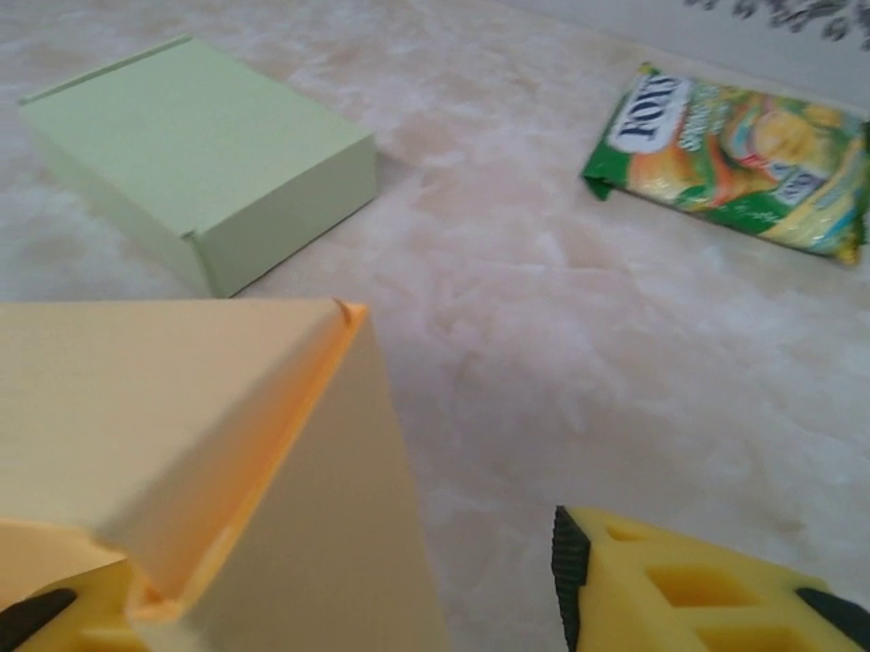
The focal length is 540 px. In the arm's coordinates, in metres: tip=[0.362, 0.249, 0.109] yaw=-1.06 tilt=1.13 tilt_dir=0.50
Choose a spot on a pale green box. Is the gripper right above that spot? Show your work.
Pale green box: pixel (222, 169)
Spot straight below the gripper: (429, 636)
Offset right in the image ~ -0.095 m
Offset up in the image ~ 0.176 m
Image right, in the arm's axes = (cos(yaw), sin(yaw)) = (cos(-1.06), sin(-1.06)) = (0.489, -0.872)
Image up, in the arm's axes = (-sin(yaw), cos(yaw)) = (0.872, 0.489)
Move = offset right * image right + offset up * image up = -0.095 * (0.489, -0.872) + 0.176 * (0.872, 0.489) = (0.107, 0.169) m
Target = tip + move = (0.362, 0.249) + (0.107, 0.169) = (0.469, 0.418) m
Distance to move = sqrt(0.107**2 + 0.169**2) = 0.200 m
Lined up (within 0.02 m)? 0.200 >= 0.02, so no
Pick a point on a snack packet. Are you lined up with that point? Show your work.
Snack packet: pixel (759, 163)
Spot straight below the gripper: (429, 636)
Offset right in the image ~ 0.174 m
Offset up in the image ~ 0.214 m
Image right, in the arm's axes = (cos(yaw), sin(yaw)) = (cos(-1.06), sin(-1.06)) = (0.489, -0.872)
Image up, in the arm's axes = (-sin(yaw), cos(yaw)) = (0.872, 0.489)
Move = offset right * image right + offset up * image up = 0.174 * (0.489, -0.872) + 0.214 * (0.872, 0.489) = (0.272, -0.047) m
Target = tip + move = (0.362, 0.249) + (0.272, -0.047) = (0.634, 0.202) m
Distance to move = sqrt(0.272**2 + (-0.047)**2) = 0.276 m
Lined up (within 0.02 m)? 0.276 >= 0.02, so no
